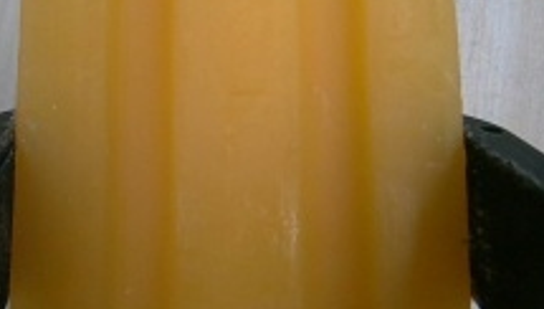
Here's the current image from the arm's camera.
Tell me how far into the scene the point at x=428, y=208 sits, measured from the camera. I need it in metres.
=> Its depth is about 0.082 metres.
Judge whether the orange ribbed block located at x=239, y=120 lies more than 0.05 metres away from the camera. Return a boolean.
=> true
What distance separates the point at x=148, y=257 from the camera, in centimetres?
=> Looks like 7.5 centimetres.
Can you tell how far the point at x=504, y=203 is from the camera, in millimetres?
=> I'd say 83 millimetres.
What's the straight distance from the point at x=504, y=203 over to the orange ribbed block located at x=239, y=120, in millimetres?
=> 38 millimetres or so.
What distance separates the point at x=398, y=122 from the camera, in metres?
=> Estimated at 0.082 metres.
